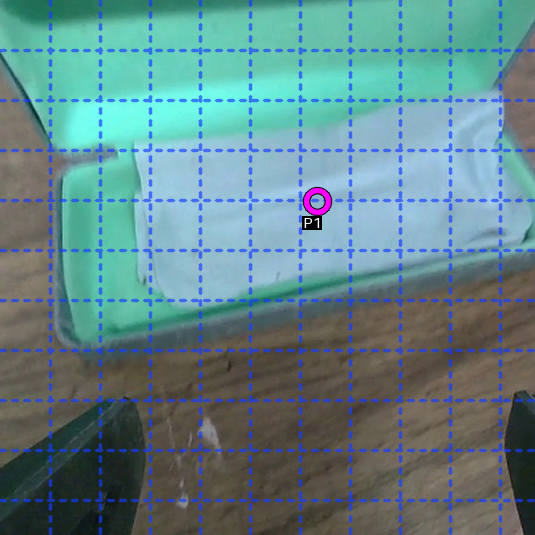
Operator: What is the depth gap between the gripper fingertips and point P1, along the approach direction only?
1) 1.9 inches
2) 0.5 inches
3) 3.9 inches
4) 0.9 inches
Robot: 3) 3.9 inches
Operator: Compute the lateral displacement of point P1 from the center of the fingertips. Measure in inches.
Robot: Left by 0.1 inches.
